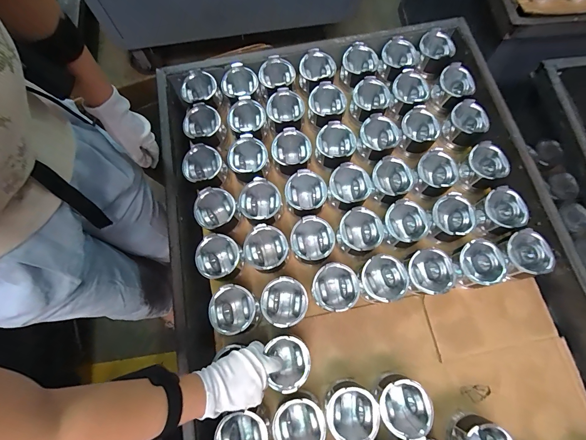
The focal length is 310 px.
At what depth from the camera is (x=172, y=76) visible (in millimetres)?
699

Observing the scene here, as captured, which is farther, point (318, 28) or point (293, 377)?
point (318, 28)

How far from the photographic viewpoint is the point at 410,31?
2.351ft

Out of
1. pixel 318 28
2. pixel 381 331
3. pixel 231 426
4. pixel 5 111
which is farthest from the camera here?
pixel 318 28

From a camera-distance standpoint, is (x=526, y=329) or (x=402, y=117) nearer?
(x=526, y=329)

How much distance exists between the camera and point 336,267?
0.57 metres

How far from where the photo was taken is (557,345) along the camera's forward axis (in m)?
0.58

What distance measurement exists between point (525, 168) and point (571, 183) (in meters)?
0.51

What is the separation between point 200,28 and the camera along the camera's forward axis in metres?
1.30

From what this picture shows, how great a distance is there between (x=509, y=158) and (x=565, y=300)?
0.29m

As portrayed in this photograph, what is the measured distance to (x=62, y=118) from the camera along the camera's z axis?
43.8cm

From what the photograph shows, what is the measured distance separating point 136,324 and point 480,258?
110.9cm

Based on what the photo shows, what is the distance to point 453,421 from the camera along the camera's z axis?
0.54 metres

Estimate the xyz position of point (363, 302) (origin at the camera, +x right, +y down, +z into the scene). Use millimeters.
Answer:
(138, 161, 601)

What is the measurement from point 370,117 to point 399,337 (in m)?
0.44

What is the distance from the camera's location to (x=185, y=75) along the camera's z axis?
70.1 cm

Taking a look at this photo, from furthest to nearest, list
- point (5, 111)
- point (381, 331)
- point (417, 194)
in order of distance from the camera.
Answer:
point (417, 194), point (381, 331), point (5, 111)

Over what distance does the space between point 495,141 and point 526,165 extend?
77mm

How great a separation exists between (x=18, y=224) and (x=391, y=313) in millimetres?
599

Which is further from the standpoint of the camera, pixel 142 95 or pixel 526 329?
pixel 142 95

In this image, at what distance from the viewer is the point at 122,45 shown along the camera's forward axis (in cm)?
129.1

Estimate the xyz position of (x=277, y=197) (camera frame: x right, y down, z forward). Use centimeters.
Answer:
(-3.0, -4.4, 60.2)

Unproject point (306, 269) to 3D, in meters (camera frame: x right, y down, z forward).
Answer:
(0.028, 0.099, 0.616)
